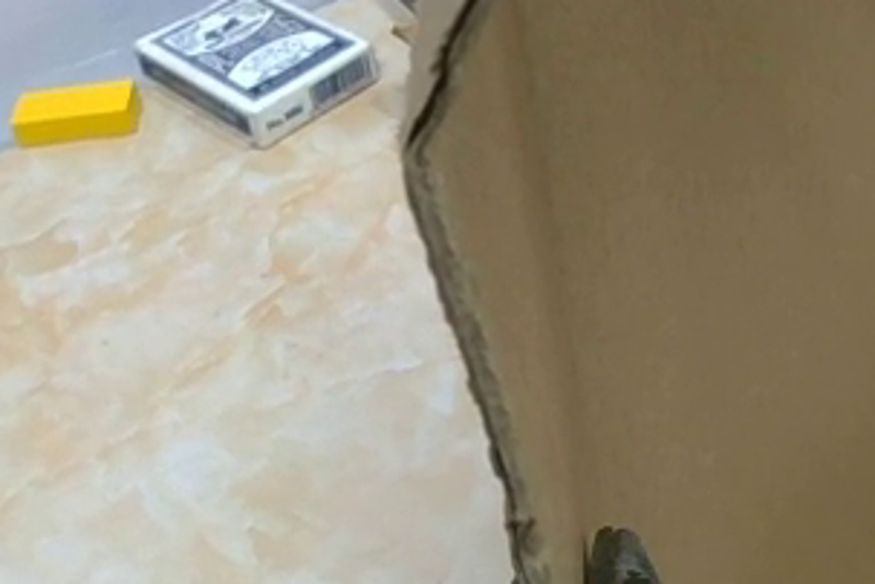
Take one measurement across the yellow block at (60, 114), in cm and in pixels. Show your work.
True size ≈ 5.5 cm
Edges: (12, 121), (140, 104)
Size in the image = √((140 − 12)² + (121 − 104)²) = 129 px
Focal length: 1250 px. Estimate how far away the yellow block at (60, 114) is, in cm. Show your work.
Depth = focal length × true size / size in the image = 1250 × 5.5 / 129 = 53.3 cm
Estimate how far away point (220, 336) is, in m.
0.443
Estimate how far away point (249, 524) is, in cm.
38.4
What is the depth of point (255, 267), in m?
0.469
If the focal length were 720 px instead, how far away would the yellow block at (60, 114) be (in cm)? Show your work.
Depth = focal length × true size / size in the image = 720 × 5.5 / 129 = 30.7 cm
